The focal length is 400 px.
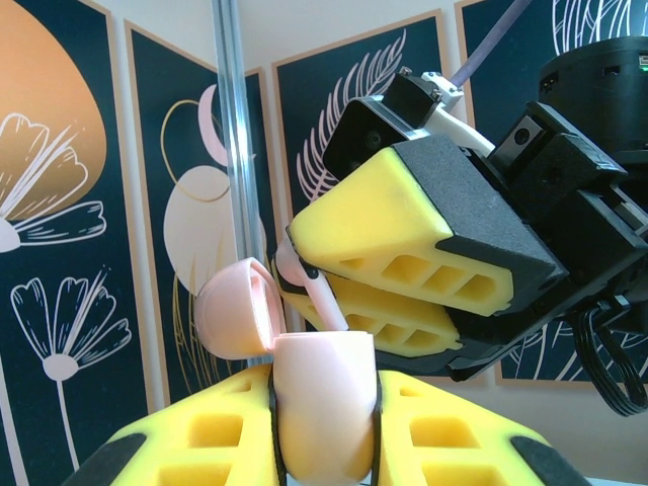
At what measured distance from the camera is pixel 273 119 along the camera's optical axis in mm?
801

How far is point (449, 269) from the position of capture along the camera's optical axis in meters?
0.108

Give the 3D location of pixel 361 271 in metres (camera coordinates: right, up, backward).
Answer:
(0.010, -0.007, -0.105)

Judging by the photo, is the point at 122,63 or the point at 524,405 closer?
the point at 122,63

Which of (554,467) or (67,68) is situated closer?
(554,467)

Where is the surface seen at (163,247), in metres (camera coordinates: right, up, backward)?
(-0.252, -0.004, -0.634)

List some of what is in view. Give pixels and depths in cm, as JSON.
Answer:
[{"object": "pale pink charging case", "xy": [324, 405], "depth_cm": 7.5}]

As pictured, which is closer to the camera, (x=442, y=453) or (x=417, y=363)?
(x=442, y=453)

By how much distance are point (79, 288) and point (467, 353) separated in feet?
1.668

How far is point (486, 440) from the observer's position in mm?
63

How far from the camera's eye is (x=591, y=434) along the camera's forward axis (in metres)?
0.598

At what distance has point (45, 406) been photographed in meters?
0.450

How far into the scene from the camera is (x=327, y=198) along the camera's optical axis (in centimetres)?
11.0

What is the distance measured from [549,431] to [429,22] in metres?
0.694

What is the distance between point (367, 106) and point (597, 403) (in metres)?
0.645

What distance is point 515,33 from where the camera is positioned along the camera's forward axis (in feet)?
2.034

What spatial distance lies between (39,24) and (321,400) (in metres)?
0.618

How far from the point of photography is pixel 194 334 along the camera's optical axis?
2.224 ft
